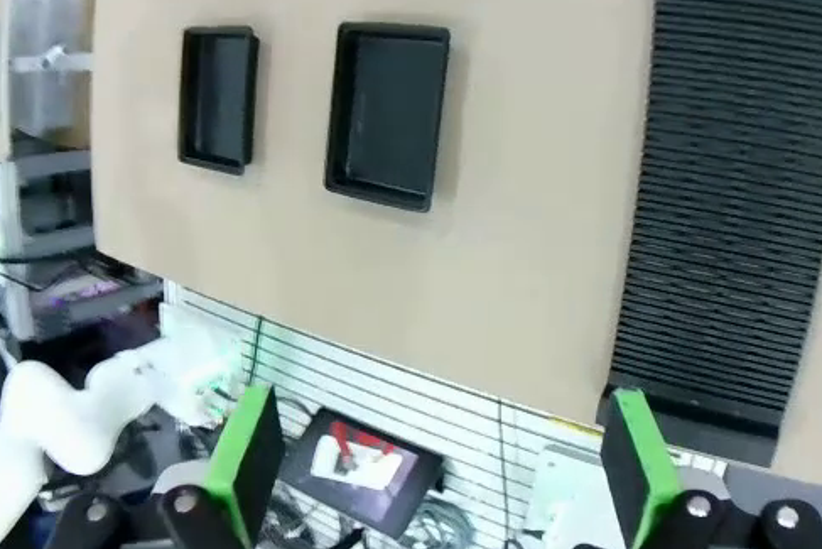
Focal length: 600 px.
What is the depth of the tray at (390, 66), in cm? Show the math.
Actual size ≈ 19.1 cm
Opposite edges: (377, 201), (395, 23)
Size in the image = √((395 − 377)² + (201 − 23)²) = 179 px
Depth = focal length × actual size ÷ size in the image = 600 × 19.1 ÷ 179 = 64.0 cm
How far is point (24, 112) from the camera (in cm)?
180.1
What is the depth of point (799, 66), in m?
0.427
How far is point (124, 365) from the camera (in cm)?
95.6
